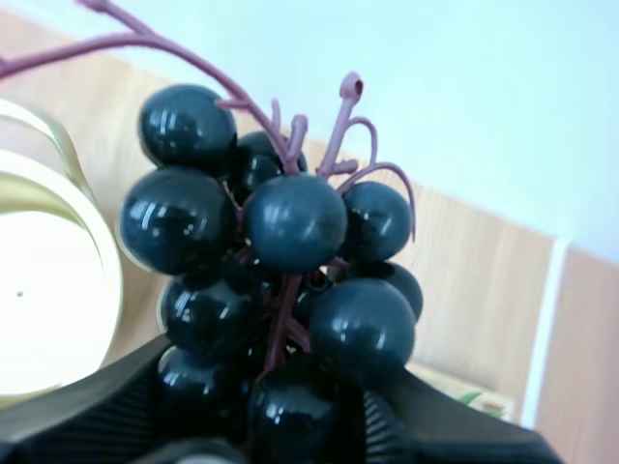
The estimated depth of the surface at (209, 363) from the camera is 9.8 cm.
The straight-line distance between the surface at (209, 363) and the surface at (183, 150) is 5.6 cm.
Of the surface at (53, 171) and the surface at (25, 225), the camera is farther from the surface at (25, 225).
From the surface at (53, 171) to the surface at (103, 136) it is 9.5 cm.
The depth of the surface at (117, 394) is 8.1 cm.
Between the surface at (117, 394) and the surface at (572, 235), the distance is 37.9 cm.
